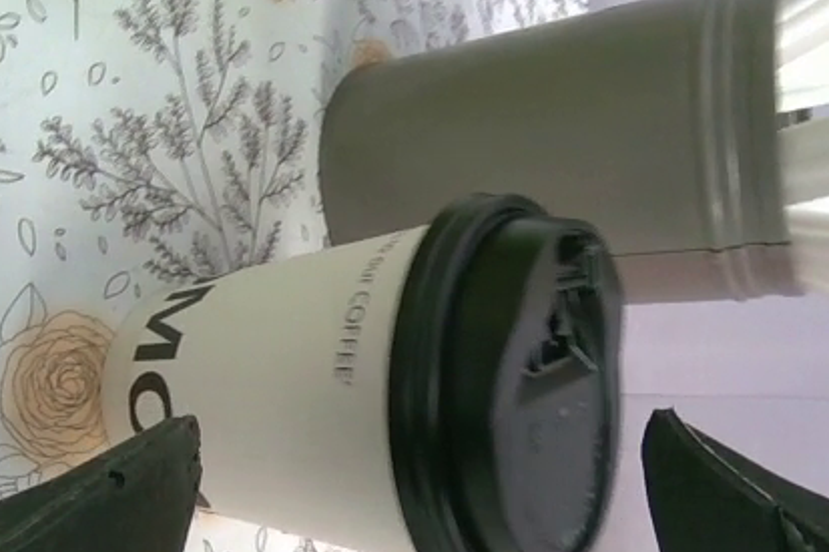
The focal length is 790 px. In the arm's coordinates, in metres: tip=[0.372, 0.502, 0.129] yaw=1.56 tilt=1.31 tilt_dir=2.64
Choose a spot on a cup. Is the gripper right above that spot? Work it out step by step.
Cup: pixel (402, 394)
Where the gripper would land: (420, 435)
Gap right in the picture: about -0.010 m
Gap up in the picture: about 0.007 m
Picture right, in the arm's axes = (cos(yaw), sin(yaw)) = (cos(1.56), sin(1.56)) = (0.011, 1.000)
Picture up, in the arm's axes = (-sin(yaw), cos(yaw)) = (-1.000, 0.011)
Move = gap right * picture right + gap up * picture up = -0.010 * (0.011, 1.000) + 0.007 * (-1.000, 0.011) = (-0.007, -0.010) m
Target = tip + move = (0.372, 0.502) + (-0.007, -0.010) = (0.365, 0.492) m
Length of the move = sqrt((-0.007)^2 + (-0.010)^2) = 0.012 m
Lined up (within 0.02 m)? 0.012 < 0.02, so yes
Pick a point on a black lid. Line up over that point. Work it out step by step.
Black lid: pixel (504, 344)
Where the gripper would land: (420, 435)
Gap right in the picture: about -0.003 m
Gap up in the picture: about 0.016 m
Picture right, in the arm's axes = (cos(yaw), sin(yaw)) = (cos(1.56), sin(1.56)) = (0.011, 1.000)
Picture up, in the arm's axes = (-sin(yaw), cos(yaw)) = (-1.000, 0.011)
Move = gap right * picture right + gap up * picture up = -0.003 * (0.011, 1.000) + 0.016 * (-1.000, 0.011) = (-0.016, -0.003) m
Target = tip + move = (0.372, 0.502) + (-0.016, -0.003) = (0.356, 0.499) m
Length of the move = sqrt((-0.016)^2 + (-0.003)^2) = 0.016 m
Lined up before the move (within 0.02 m)? 0.016 < 0.02, so yes
